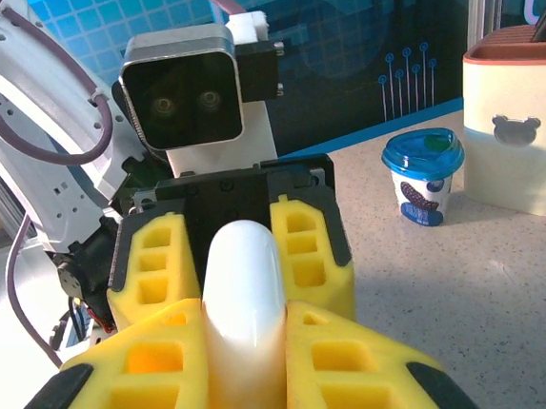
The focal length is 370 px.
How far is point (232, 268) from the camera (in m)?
0.091
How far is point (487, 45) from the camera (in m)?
0.457
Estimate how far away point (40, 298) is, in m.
0.607
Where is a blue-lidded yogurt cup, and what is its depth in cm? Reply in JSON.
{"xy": [424, 159], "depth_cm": 46.5}
